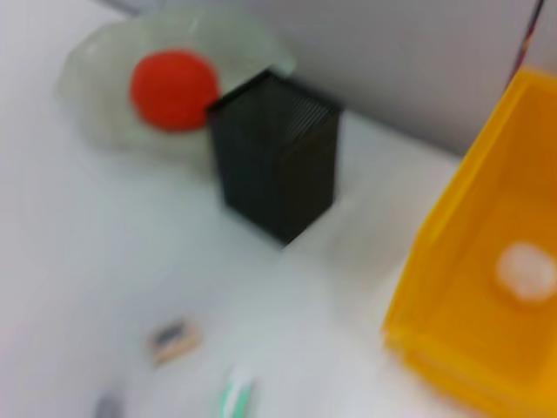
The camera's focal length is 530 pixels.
From where this photo was taken, how far away is point (262, 189) (centimetres)? 38.1
From where this photo was taken, how far away is point (459, 395) (centimetres)? 33.8
From where this photo was taken, how far away is point (448, 88) (centimetres)? 47.3
